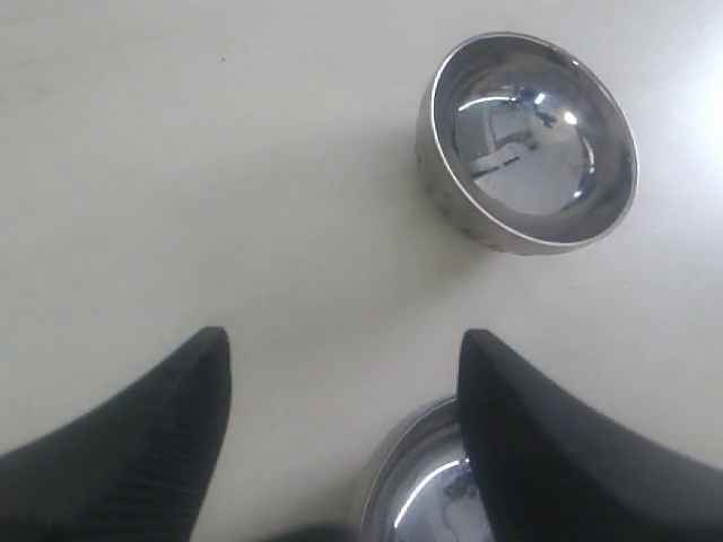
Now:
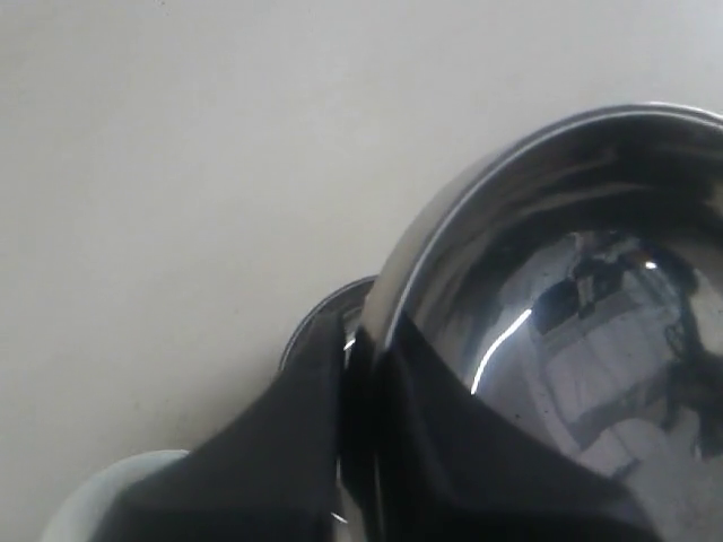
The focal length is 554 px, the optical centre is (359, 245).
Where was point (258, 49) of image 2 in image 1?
[323, 111]
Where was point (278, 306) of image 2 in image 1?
[336, 404]
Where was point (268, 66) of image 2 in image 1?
[333, 129]
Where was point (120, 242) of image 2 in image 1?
[149, 309]
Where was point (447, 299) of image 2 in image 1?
moved
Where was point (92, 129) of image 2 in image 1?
[129, 172]
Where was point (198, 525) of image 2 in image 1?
on the gripper
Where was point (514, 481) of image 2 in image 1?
on the gripper
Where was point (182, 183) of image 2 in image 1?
[231, 245]
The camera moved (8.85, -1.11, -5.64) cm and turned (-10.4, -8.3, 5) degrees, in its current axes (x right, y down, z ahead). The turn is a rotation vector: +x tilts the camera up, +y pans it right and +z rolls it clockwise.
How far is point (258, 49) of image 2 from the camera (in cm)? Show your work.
In image 1: (323, 111)
Lens distortion: small
Without the rotation = (323, 111) rotated by (10.4, 8.3, -5) degrees = (387, -1)
Shift in x = 387 - 258 = 129 px
Pixels from centre = 387 - 359 = 28 px
Depth = (focal length · move right - pixels from centre · move ahead) / shift = (554 · 8.85 - 28 · (-5.64)) / 129 = (4902.9 - (-157.92)) / 129 = 5060.82 / 129 = 39.2 cm
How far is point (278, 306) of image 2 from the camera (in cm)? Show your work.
In image 1: (336, 404)
Lens distortion: small
Without the rotation = (336, 404) rotated by (10.4, 8.3, -5) degrees = (425, 298)
Shift in x = 425 - 278 = 147 px
Pixels from centre = 425 - 359 = 66 px
Depth = (focal length · move right - pixels from centre · move ahead) / shift = (554 · 8.85 - 66 · (-5.64)) / 147 = (4902.9 - (-372.24)) / 147 = 5275.14 / 147 = 35.9 cm
